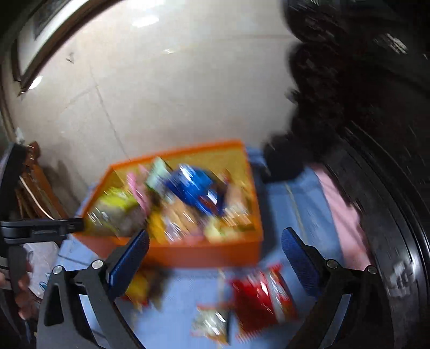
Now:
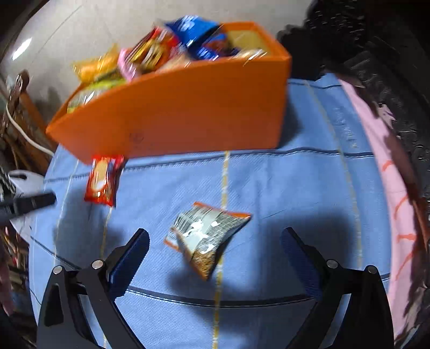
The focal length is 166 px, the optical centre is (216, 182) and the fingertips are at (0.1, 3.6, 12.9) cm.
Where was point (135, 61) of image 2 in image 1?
[144, 186]
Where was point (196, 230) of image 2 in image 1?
[208, 324]
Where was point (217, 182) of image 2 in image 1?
[214, 292]
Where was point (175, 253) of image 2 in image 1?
[198, 337]
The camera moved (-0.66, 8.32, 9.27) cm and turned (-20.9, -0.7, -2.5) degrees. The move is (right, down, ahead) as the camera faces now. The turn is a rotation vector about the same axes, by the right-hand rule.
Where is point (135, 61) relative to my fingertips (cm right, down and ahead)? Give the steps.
Same point in image 1: (144, 186)
Lens distortion: too large to triangulate
Estimated depth ≈ 18.4 cm
Right of the camera ≈ -12.5 cm
Down from the camera ≈ -18.8 cm
From the fingertips = (right, down, depth) − fingertips = (-12.5, -18.8, 18.4) − (0.1, 3.6, 12.9) = (-12.6, -22.4, 5.5) cm
Between the fingers? no
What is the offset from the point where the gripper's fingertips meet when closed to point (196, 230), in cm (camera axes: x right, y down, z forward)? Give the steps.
Same point in image 1: (208, 324)
Lens distortion: too large to triangulate
Estimated depth ≈ 14.0 cm
Right of the camera ≈ -1.7 cm
Down from the camera ≈ 4.2 cm
From the fingertips = (right, down, depth) − fingertips = (-1.7, 4.2, 14.0) − (0.1, 3.6, 12.9) = (-1.8, 0.6, 1.1) cm
Between the fingers? maybe
